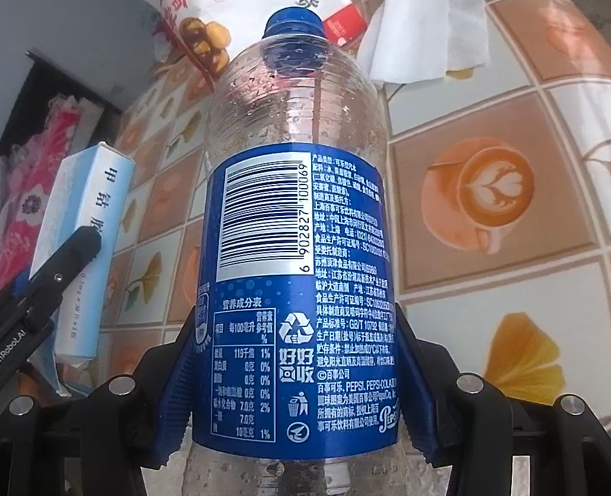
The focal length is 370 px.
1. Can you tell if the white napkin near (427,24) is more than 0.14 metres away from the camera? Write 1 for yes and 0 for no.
1
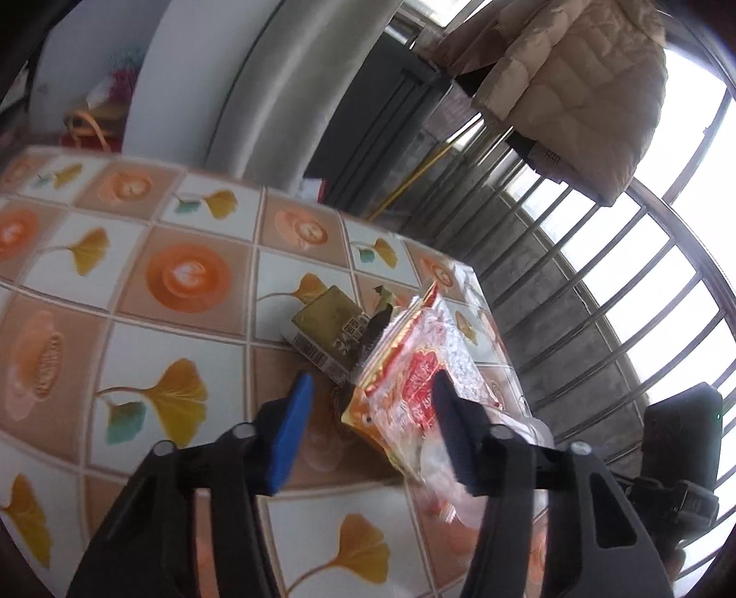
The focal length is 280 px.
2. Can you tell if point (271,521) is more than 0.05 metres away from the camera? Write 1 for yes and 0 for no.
1
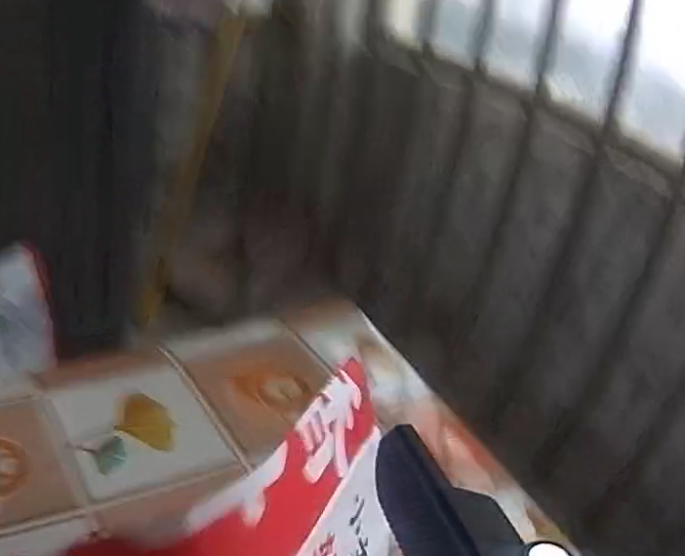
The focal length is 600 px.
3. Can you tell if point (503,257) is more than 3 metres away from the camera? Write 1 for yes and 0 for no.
0
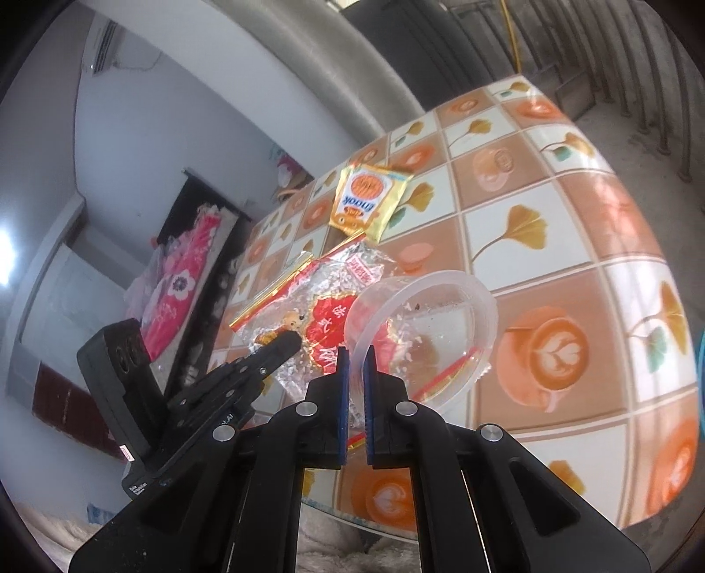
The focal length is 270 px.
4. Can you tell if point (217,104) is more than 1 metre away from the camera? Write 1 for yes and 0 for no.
1
